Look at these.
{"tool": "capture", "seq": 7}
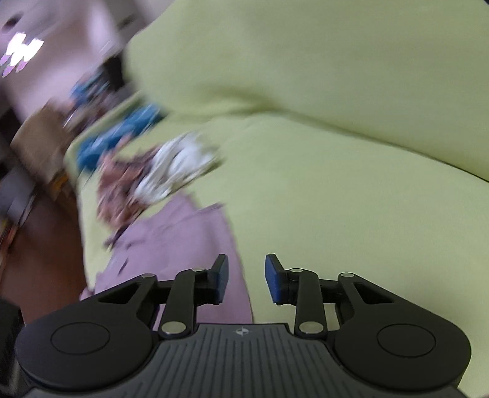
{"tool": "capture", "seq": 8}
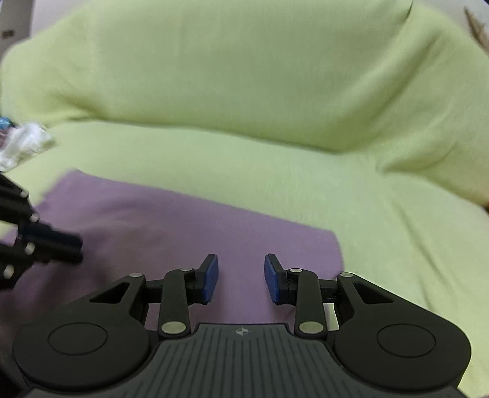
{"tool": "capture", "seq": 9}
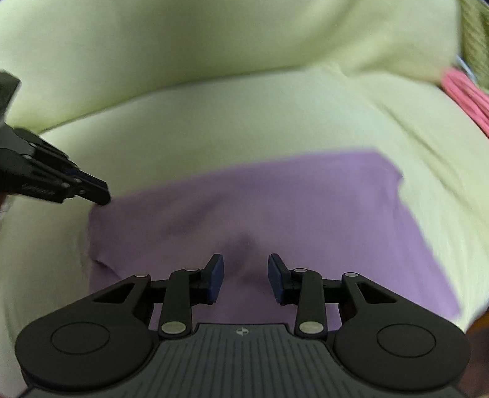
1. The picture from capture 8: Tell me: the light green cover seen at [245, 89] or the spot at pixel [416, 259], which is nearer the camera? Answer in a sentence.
Of the light green cover seen at [245, 89] and the spot at pixel [416, 259], nearest the camera position is the spot at pixel [416, 259].
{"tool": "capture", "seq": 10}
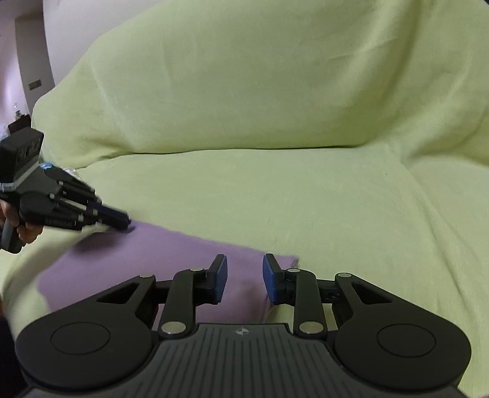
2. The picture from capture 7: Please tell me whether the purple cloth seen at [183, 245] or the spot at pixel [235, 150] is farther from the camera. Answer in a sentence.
Checking the purple cloth seen at [183, 245] against the spot at pixel [235, 150], the farther from the camera turns out to be the spot at pixel [235, 150].
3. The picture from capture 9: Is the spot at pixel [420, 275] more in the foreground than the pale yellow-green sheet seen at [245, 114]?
yes
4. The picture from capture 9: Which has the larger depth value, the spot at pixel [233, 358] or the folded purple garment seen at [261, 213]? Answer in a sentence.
Comparing the spot at pixel [233, 358] with the folded purple garment seen at [261, 213], the object at greater depth is the folded purple garment seen at [261, 213].
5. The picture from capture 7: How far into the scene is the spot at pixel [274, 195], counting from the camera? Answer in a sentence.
The spot at pixel [274, 195] has a depth from the camera of 33.8cm.
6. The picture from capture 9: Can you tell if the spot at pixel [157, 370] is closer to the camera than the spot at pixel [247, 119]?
yes
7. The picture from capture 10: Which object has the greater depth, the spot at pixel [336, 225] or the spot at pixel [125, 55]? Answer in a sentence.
For the spot at pixel [336, 225] versus the spot at pixel [125, 55], the deeper object is the spot at pixel [125, 55].
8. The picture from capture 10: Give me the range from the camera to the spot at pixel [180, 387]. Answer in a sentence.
The spot at pixel [180, 387] lies at roughly 3.4cm from the camera.
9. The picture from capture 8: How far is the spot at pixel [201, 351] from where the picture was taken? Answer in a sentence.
The camera is separated from the spot at pixel [201, 351] by 4.7cm.
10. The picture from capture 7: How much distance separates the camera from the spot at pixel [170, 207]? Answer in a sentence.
The depth of the spot at pixel [170, 207] is 42.4cm.
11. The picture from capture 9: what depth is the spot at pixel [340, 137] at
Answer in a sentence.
Measured from the camera, the spot at pixel [340, 137] is 31.9cm away.
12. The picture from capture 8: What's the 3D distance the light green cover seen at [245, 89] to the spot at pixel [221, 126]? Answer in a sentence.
The direct distance between the light green cover seen at [245, 89] and the spot at pixel [221, 126] works out to 10.1cm.
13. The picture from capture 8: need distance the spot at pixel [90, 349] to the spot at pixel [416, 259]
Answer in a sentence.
The straight-line distance between the spot at pixel [90, 349] and the spot at pixel [416, 259] is 39.7cm.
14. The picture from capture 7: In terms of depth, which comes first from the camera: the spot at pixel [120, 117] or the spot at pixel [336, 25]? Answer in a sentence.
Between the spot at pixel [120, 117] and the spot at pixel [336, 25], the one more in the foreground is the spot at pixel [336, 25].
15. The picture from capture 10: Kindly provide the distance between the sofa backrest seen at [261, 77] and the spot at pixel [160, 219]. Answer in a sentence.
The distance separating the sofa backrest seen at [261, 77] and the spot at pixel [160, 219] is roughly 29.3cm.
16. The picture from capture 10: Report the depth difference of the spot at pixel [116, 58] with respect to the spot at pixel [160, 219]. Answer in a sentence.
The spot at pixel [116, 58] is farther from the camera than the spot at pixel [160, 219] by 10.6cm.
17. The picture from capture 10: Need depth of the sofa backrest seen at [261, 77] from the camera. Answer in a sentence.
Along the camera's viewing axis, the sofa backrest seen at [261, 77] is 36.8cm out.
